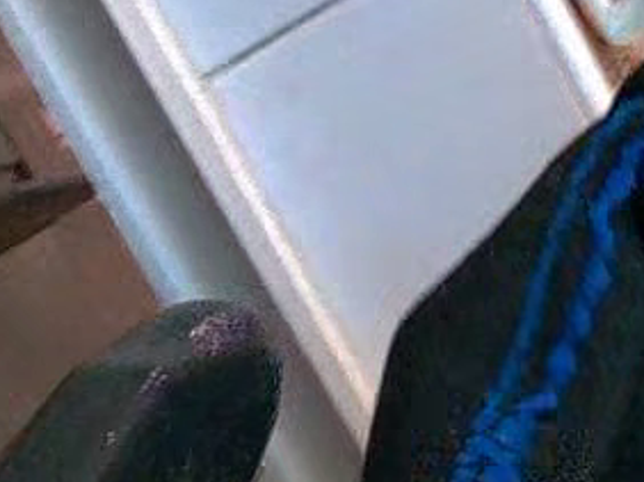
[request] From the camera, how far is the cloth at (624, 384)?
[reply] around 9 cm
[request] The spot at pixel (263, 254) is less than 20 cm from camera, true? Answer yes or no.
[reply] no
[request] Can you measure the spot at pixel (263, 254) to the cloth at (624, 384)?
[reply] around 30 cm
